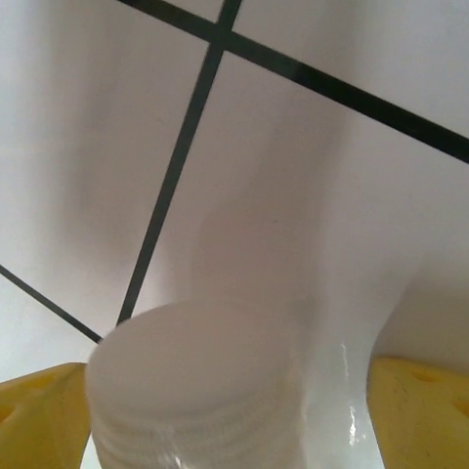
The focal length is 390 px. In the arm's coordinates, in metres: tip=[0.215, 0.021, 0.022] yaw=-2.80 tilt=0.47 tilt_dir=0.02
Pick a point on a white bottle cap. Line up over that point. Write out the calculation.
White bottle cap: at (191, 371)
Where the gripper would land: (231, 376)
Offset right in the image ≈ -0.011 m
Offset up in the image ≈ -0.001 m
Image right, in the arm's axes = (cos(yaw), sin(yaw)) = (cos(-2.80), sin(-2.80)) = (-0.942, -0.335)
Image up, in the arm's axes = (-sin(yaw), cos(yaw)) = (0.335, -0.942)
Move = offset right · image right + offset up · image up = -0.011 · (-0.942, -0.335) + (-0.001) · (0.335, -0.942) = (0.010, 0.005) m
Goal = tip + move = (0.215, 0.021) + (0.010, 0.005) = (0.225, 0.026) m
Distance to move = √(0.010² + 0.005²) = 0.011 m
Already lined up (within 0.02 m)? 0.011 < 0.02, so yes
